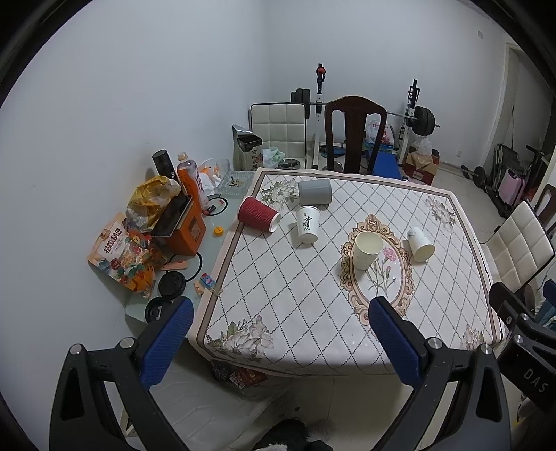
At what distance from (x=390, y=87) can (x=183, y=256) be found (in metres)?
2.502

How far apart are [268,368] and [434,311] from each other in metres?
0.455

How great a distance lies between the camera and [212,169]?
79.9 cm

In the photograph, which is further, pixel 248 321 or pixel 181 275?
pixel 181 275

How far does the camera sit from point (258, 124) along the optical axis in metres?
1.411

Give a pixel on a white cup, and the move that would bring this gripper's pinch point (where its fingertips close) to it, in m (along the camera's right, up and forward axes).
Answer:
(419, 243), offset (0.395, 0.011, 0.376)

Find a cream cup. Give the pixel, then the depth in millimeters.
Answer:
(367, 249), 483 millimeters

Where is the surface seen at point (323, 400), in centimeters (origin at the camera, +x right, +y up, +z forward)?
(22.5, -83.7, 82.8)

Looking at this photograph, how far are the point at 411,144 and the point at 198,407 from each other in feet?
9.015

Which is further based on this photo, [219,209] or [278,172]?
[278,172]

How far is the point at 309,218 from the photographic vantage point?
23.29 inches

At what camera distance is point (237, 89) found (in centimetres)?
109.9

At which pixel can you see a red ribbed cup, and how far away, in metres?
(258,214), 0.610 metres

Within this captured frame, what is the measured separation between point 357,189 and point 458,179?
8.421 ft

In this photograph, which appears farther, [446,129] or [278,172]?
[446,129]

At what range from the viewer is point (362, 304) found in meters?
0.477

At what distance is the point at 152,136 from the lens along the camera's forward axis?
22.14 inches

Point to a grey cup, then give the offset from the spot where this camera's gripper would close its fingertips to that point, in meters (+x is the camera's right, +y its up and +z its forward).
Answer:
(314,192), offset (0.111, 0.170, 0.532)

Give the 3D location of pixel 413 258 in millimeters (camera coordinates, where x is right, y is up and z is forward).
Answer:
(401, -70, 546)

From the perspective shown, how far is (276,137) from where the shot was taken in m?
1.458

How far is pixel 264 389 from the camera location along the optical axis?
590 millimetres
